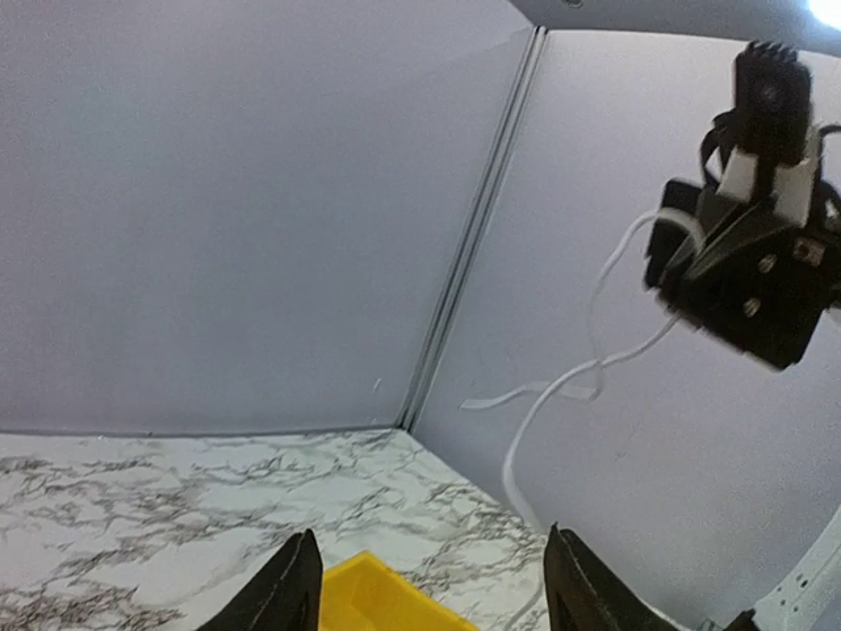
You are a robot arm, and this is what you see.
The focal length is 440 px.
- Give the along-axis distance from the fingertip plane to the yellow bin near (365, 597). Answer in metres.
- 0.180 meters.
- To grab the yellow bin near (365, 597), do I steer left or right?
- Left.
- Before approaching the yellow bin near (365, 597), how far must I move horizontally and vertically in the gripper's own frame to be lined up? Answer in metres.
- 0.066 meters left, then 0.333 meters down.
